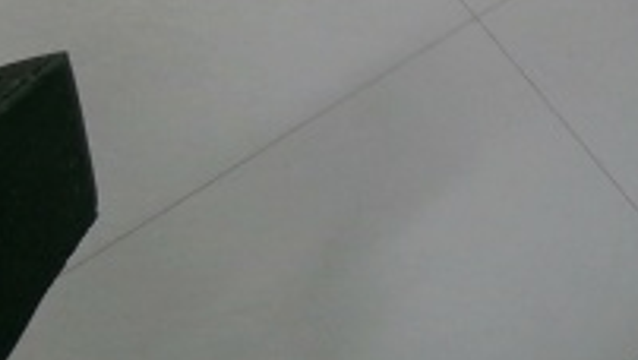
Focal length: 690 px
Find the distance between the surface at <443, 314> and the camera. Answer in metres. 0.178
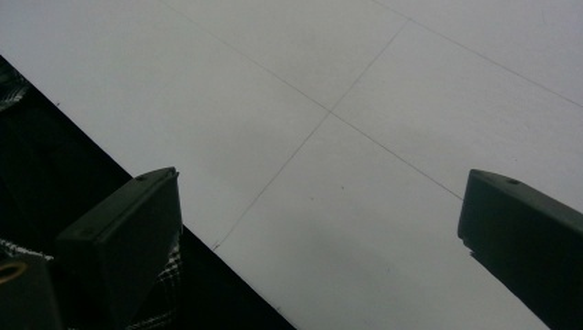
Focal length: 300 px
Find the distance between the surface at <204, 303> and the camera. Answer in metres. 0.163
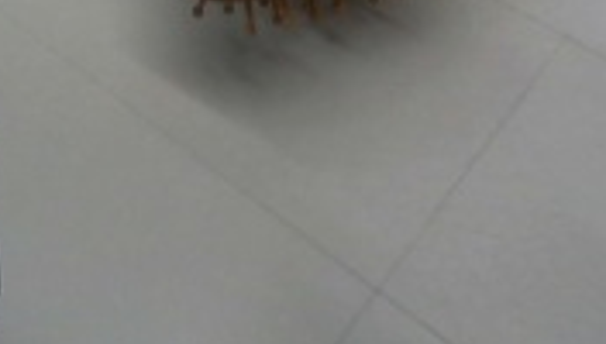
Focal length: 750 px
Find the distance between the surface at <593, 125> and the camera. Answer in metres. 0.208
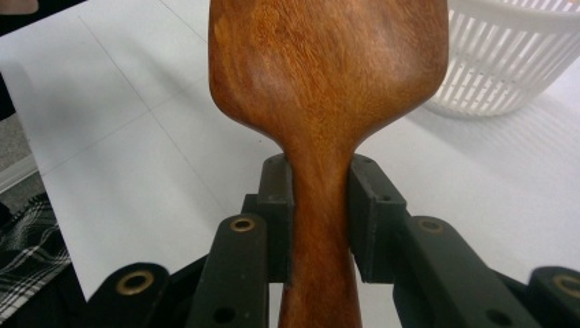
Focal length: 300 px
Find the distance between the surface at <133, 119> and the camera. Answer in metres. 0.282
